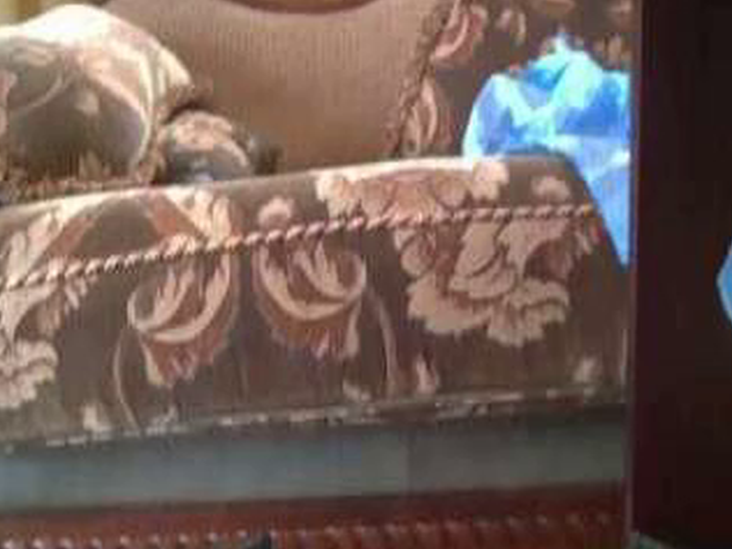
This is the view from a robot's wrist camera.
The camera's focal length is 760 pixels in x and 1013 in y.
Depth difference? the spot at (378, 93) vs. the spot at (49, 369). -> 81.4 cm.
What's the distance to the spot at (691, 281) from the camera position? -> 54.8 cm.
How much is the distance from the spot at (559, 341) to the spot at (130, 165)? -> 67.7 cm.
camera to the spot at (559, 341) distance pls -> 85.7 cm.
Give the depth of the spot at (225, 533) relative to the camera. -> 99.6 cm.
